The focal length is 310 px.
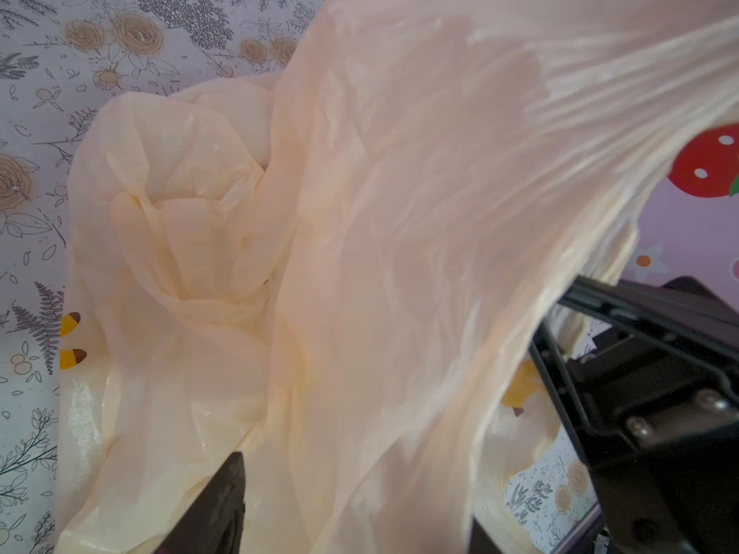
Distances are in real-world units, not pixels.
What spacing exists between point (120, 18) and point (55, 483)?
1.180 ft

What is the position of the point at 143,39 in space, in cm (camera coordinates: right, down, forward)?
(-21.0, -20.6, 26.9)

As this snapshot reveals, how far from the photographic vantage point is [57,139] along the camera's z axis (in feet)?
0.71

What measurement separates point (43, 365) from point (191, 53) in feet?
0.94

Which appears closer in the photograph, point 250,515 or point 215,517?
point 215,517

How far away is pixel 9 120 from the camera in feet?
0.67

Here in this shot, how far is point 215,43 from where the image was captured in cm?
30.6

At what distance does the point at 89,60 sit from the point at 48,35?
3.2 cm

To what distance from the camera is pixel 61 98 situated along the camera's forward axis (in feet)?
0.74

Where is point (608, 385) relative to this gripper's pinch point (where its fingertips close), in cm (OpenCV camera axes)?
(10.7, -1.4, 4.4)

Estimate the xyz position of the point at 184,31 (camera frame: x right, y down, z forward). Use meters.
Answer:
(-0.183, -0.225, 0.292)

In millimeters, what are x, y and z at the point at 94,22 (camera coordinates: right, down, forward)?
(-241, -209, 251)

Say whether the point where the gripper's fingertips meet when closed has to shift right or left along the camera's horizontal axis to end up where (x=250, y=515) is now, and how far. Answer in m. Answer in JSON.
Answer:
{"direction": "left", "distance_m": 0.074}

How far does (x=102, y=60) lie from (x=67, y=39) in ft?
0.09

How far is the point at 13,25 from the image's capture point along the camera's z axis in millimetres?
219

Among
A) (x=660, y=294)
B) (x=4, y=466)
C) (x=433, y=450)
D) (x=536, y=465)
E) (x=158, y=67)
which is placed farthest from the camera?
(x=536, y=465)

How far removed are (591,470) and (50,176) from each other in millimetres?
369

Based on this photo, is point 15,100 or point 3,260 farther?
point 15,100

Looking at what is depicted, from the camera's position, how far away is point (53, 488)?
0.17m

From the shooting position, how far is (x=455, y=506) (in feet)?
0.24

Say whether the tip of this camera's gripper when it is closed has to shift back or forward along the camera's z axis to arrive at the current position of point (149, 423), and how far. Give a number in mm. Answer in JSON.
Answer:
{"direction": "forward", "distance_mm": 102}

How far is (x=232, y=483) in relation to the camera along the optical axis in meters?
0.07

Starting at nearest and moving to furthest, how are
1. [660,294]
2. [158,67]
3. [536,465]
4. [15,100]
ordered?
[660,294]
[15,100]
[158,67]
[536,465]

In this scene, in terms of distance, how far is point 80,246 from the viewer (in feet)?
0.66

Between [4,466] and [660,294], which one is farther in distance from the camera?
[4,466]

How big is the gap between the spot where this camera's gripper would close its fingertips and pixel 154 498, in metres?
0.18
